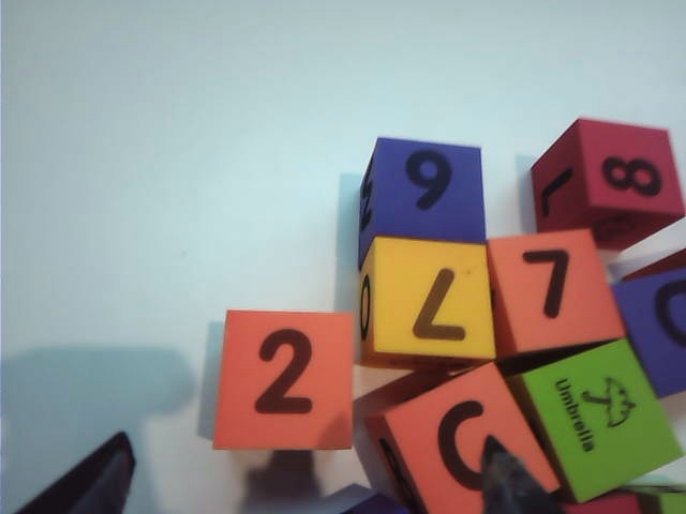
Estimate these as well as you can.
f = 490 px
Query: Sliding a ruler held flat across the picture from its top edge downward, which of the purple block seen at <422, 187> or the orange block seen at <286, 361> does the ruler reach first?
Result: the purple block
Query: After the wrist spins the camera half a turn around its viewing axis, where would the green block seen at <592, 406> be relative to the orange block seen at <286, 361>: right or left?
Result: left
Query: A person facing toward the camera: which side of the orange block seen at <286, 361> is the green block seen at <592, 406> on for them, left or right?
Result: left
